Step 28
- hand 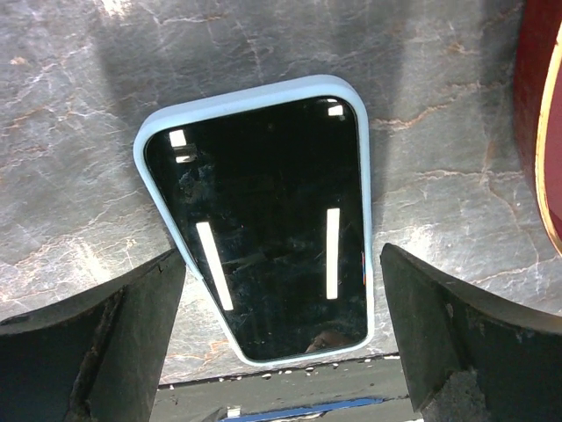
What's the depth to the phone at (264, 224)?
5.2 in
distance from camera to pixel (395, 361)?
9.2 in
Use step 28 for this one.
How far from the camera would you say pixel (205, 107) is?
4.0 in
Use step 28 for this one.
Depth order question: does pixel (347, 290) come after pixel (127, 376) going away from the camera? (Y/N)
Y
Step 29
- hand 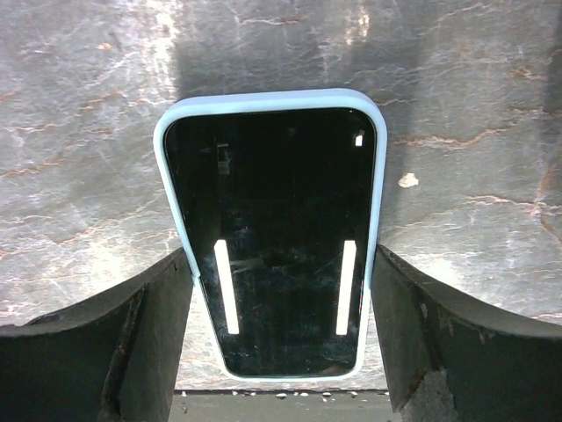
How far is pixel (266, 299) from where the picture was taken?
5.9 in
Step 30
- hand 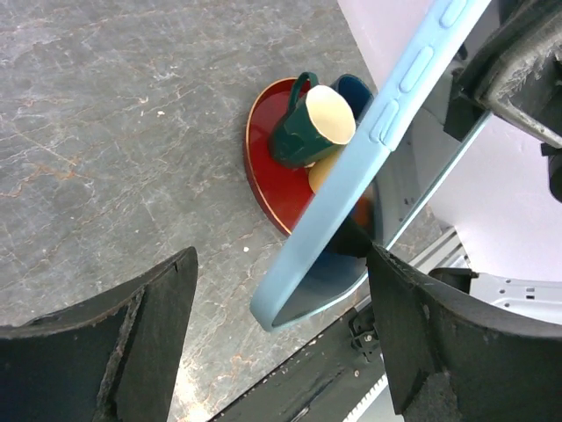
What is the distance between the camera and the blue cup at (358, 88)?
21.8 in
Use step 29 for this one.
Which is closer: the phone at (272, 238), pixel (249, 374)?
the phone at (272, 238)
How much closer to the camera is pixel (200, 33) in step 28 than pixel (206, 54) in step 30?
15.8 in
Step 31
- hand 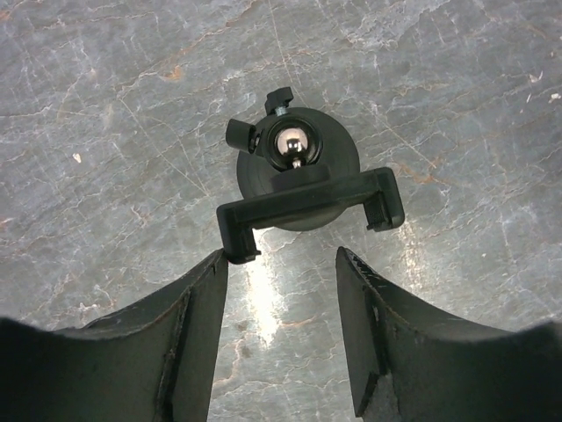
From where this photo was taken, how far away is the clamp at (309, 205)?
5.3 in
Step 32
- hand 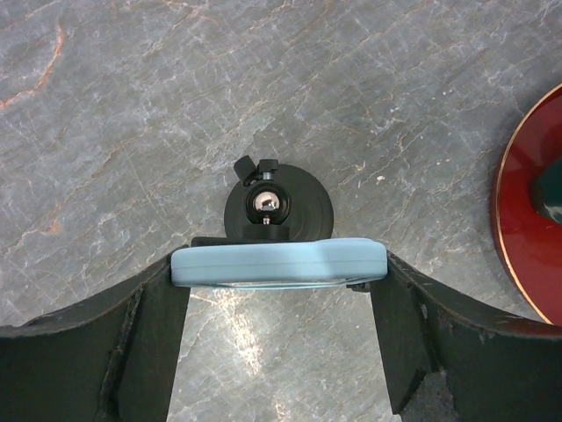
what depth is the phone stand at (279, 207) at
7.4 in
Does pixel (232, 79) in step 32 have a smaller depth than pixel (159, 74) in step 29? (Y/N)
N
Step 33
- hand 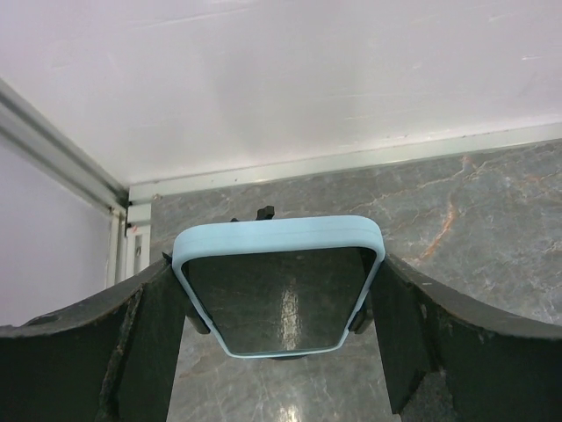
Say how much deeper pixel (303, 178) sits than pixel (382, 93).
2.6 in
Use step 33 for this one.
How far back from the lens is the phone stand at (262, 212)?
14.9 in
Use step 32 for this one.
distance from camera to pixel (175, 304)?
4.7 in
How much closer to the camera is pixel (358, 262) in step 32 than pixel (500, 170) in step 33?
10.8 in
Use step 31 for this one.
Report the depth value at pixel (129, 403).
2.4 in
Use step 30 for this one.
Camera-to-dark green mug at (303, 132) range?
17.1 in
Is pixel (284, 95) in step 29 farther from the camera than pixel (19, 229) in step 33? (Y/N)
N
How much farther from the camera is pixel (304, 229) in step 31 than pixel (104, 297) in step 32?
9.0 in
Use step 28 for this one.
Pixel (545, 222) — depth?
4.9 in
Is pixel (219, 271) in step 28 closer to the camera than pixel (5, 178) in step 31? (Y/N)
Y
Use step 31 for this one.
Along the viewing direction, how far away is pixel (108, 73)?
13.1 in
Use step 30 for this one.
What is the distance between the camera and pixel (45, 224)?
12.9 in
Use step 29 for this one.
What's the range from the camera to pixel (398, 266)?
4.6 in
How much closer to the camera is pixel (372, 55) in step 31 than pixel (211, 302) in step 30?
3.5 in
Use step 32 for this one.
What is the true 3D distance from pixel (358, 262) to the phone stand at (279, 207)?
3.2 in
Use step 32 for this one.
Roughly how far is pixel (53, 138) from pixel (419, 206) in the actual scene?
15.8 in
